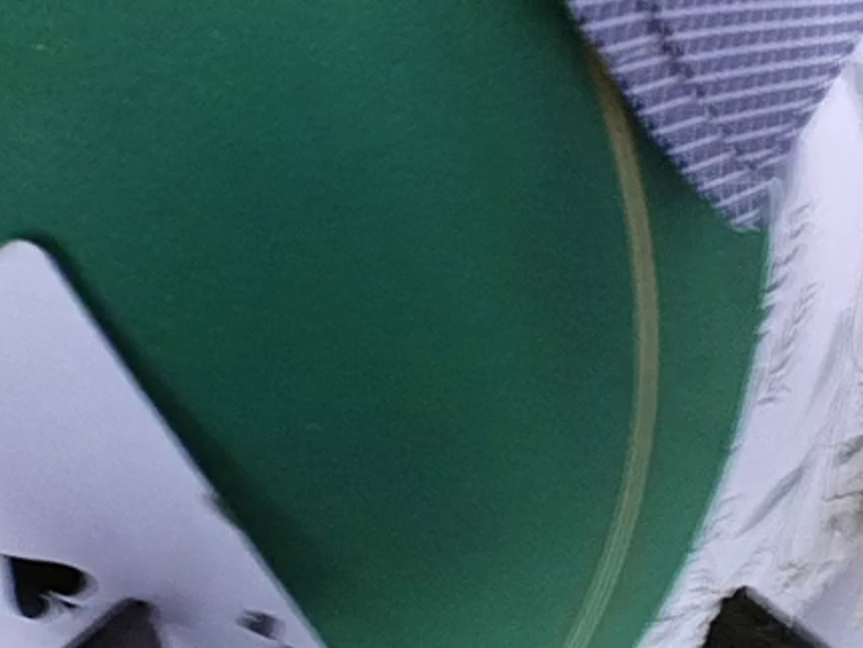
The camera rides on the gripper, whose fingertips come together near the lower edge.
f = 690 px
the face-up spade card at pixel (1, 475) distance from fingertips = 2.6 inches
